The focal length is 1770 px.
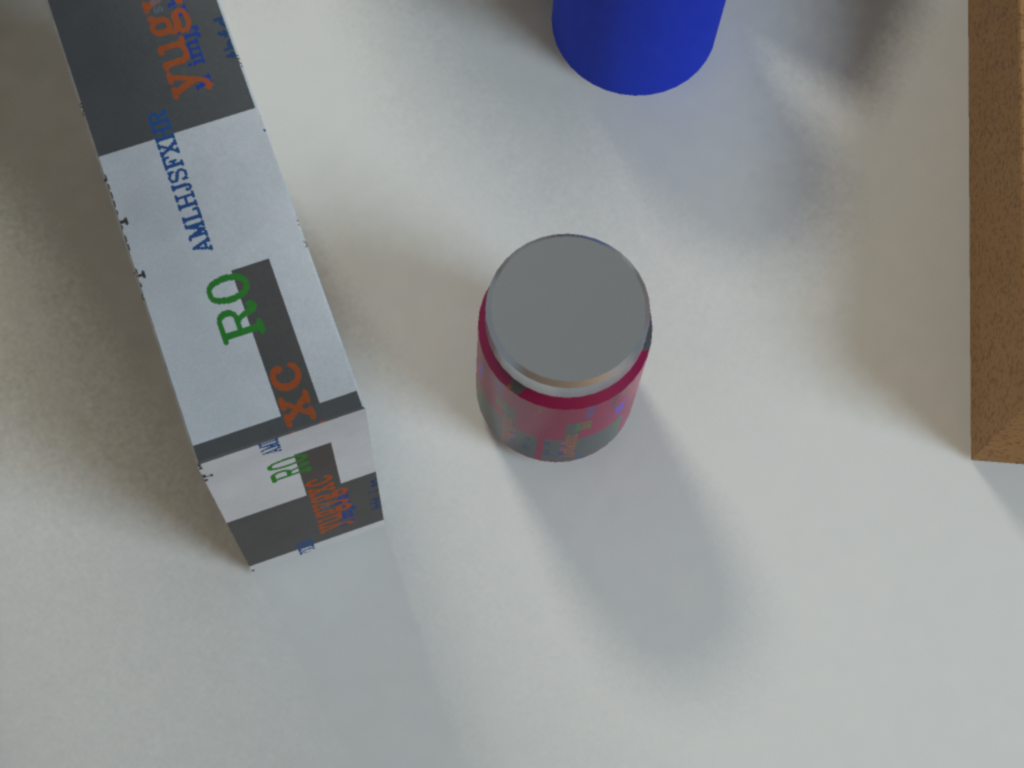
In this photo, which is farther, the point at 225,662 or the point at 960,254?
the point at 960,254

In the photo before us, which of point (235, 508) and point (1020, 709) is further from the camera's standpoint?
point (1020, 709)

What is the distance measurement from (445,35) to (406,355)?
15.3 centimetres

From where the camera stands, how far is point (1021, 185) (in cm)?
70.0

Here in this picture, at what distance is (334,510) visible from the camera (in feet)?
2.22

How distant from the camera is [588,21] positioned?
74.7 cm

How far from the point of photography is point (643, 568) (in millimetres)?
724

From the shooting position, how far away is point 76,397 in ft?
2.43

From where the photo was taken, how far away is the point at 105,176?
595mm

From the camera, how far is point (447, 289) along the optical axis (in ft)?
2.49

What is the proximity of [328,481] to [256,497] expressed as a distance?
2.8 centimetres

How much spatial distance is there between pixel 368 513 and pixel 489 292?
10.6 centimetres

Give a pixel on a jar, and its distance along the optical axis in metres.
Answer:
(561, 347), 0.648 metres

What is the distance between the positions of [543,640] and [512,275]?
6.09 inches

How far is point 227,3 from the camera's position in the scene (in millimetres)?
799

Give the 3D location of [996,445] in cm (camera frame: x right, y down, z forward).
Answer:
(19.7, 2.5, 72.0)

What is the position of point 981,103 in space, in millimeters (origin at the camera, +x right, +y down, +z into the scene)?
(204, -122, 771)
